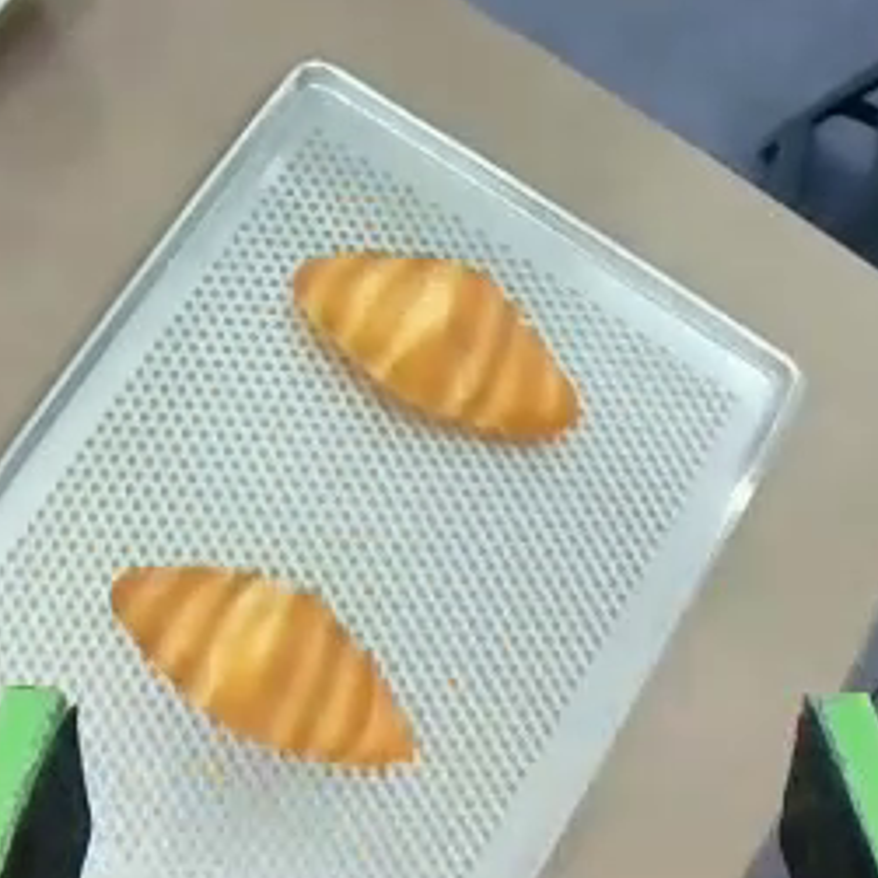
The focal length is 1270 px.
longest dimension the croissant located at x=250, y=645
5 inches
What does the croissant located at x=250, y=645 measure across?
3 inches
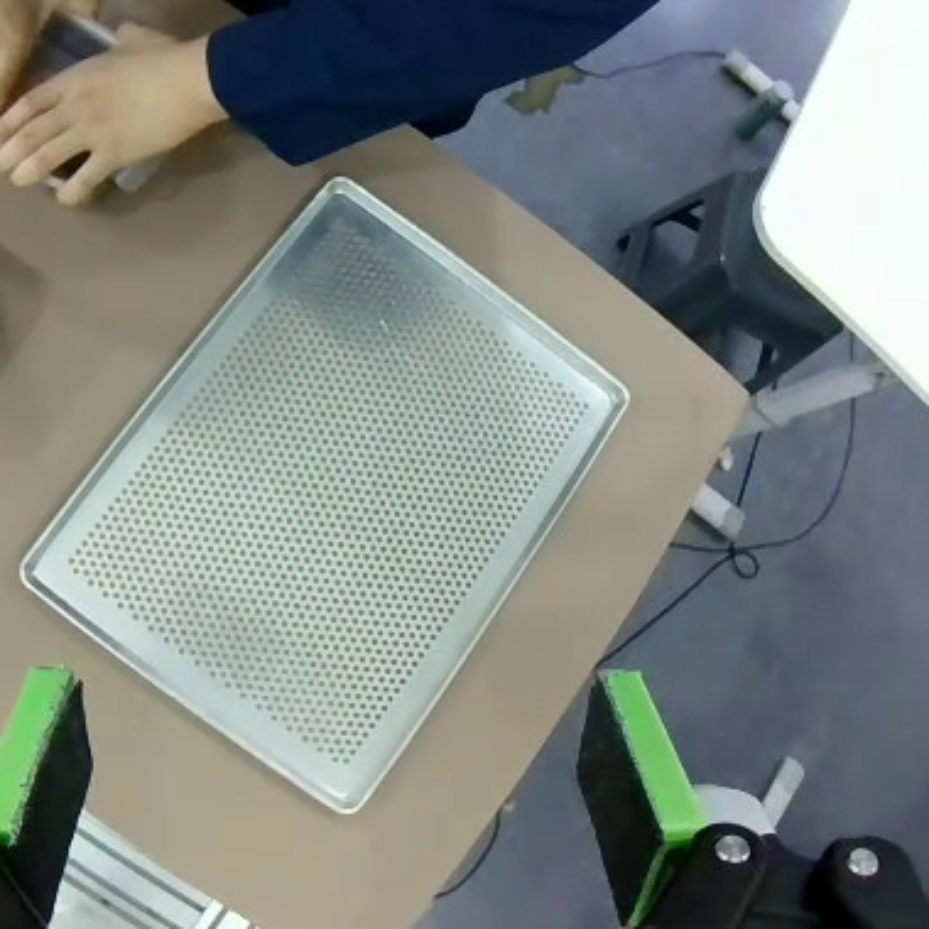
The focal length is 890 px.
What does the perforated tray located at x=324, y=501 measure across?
12 inches
